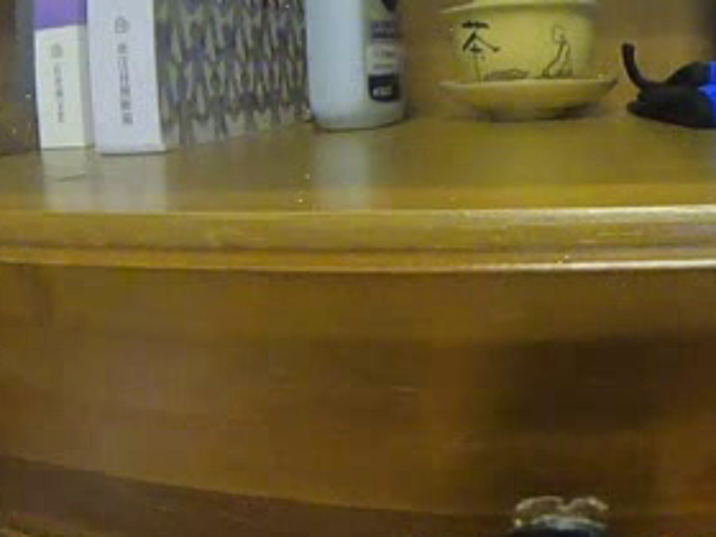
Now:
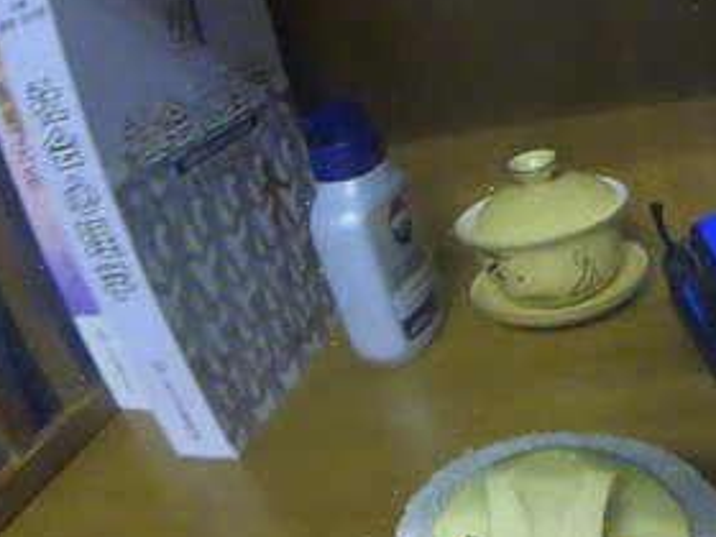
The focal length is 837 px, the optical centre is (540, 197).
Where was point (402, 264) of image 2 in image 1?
[381, 26]
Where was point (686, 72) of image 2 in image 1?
out of view
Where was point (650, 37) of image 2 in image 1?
out of view
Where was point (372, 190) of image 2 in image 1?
out of view
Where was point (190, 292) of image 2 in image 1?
out of view
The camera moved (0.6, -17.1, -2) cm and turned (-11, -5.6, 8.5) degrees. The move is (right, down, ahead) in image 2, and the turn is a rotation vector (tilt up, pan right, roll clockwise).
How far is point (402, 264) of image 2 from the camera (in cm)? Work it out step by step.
In image 1: (381, 26)
Lens distortion: too large to triangulate
Estimated depth: about 34.5 cm
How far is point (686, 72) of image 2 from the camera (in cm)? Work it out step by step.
In image 1: out of view, so can't triangulate
Estimated depth: about 41.6 cm
